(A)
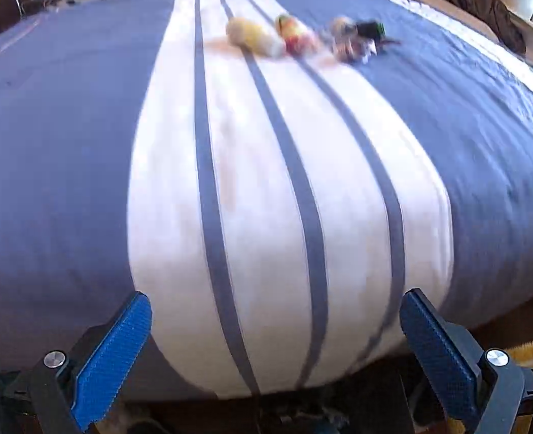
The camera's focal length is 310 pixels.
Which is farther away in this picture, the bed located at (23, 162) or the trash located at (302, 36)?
My answer is the trash.
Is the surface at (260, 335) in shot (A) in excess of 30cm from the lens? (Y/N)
N
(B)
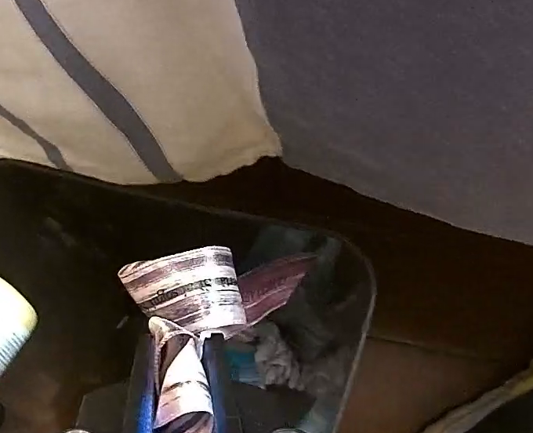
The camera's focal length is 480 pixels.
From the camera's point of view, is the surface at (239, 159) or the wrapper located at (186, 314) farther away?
the surface at (239, 159)
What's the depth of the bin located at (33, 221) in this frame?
About 20.5cm.
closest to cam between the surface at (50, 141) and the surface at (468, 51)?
the surface at (468, 51)
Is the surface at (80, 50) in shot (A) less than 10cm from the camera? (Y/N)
N
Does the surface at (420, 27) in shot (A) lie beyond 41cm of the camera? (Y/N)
Y
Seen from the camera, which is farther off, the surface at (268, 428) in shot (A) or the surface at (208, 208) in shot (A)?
My answer is the surface at (268, 428) in shot (A).
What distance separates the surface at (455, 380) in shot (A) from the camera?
6.2cm.
